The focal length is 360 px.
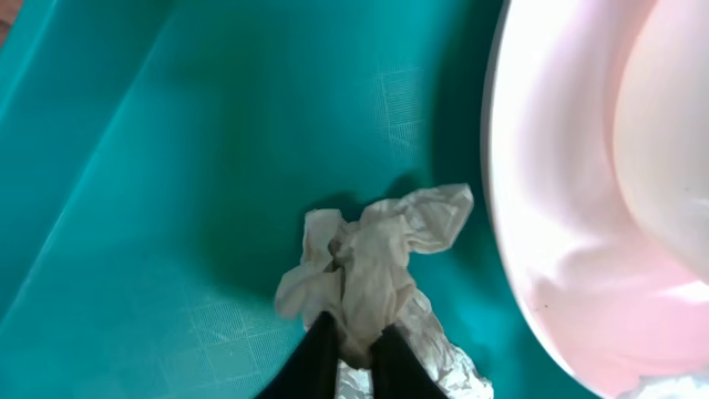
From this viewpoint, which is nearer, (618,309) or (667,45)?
(667,45)

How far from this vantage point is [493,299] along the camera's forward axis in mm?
111

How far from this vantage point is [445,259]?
0.105m

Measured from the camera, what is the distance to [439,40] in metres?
0.090

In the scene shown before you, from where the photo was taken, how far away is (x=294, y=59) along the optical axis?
8.6cm

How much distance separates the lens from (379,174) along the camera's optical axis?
96 mm

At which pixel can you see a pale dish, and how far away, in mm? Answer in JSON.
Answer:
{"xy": [532, 223], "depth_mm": 96}

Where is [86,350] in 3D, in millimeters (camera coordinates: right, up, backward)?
(-74, -41, -98)

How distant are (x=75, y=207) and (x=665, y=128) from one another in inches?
6.00

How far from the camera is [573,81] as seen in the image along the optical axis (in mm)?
89

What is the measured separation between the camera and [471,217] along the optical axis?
0.102m

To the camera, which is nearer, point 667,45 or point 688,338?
point 667,45

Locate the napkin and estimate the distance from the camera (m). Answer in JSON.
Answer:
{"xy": [371, 261], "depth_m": 0.089}

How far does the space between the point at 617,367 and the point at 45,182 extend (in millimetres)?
161

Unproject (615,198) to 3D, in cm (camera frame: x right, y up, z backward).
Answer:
(7.4, 0.0, -10.1)

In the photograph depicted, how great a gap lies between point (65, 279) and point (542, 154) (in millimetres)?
127

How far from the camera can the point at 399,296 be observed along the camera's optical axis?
8.9 centimetres

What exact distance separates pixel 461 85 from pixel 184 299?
0.094 meters
